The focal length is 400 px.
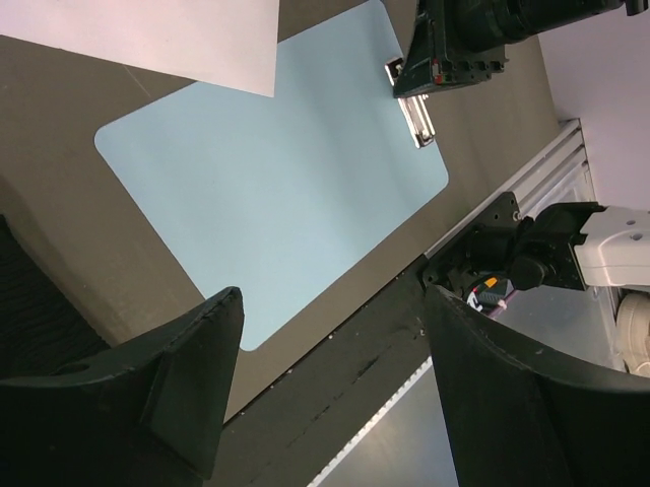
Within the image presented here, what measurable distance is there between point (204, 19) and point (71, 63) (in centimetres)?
10.4

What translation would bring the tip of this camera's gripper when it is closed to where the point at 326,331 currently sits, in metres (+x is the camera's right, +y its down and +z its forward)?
(-0.005, 0.069, 0.253)

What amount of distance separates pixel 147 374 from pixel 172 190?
260mm

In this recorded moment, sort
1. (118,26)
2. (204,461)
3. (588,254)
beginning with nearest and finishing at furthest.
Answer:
(204,461) → (118,26) → (588,254)

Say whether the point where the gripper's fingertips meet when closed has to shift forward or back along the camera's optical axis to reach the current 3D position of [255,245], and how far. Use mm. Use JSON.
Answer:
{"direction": "forward", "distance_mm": 203}

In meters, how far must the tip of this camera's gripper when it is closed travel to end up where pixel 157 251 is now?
0.209

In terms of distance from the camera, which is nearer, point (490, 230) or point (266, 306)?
point (266, 306)

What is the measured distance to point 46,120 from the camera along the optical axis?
0.859 ft

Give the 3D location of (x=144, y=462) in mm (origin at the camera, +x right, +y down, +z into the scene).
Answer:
(-35, 41, 74)

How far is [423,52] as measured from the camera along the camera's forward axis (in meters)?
0.363

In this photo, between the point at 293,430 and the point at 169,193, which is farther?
the point at 293,430

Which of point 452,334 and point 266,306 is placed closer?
point 452,334

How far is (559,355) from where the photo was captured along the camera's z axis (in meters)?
0.083

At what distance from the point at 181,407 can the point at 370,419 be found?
0.393 m

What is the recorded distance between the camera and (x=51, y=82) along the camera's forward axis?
0.859ft

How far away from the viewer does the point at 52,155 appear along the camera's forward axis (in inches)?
10.46

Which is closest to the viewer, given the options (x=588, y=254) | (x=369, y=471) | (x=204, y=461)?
(x=204, y=461)

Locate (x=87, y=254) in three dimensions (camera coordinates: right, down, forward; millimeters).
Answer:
(-174, 7, 282)

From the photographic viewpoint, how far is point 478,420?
0.094 m

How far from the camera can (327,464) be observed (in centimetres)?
41.4

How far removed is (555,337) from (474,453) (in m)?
0.653

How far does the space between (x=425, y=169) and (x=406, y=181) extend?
31 mm

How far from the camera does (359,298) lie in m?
0.422

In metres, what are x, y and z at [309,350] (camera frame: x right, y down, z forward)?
(-0.021, 0.106, 0.397)

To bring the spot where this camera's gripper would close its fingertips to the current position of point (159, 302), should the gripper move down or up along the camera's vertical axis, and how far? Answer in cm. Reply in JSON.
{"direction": "down", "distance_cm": 2.7}

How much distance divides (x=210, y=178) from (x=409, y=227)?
0.230 metres

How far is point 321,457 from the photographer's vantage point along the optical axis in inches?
16.07
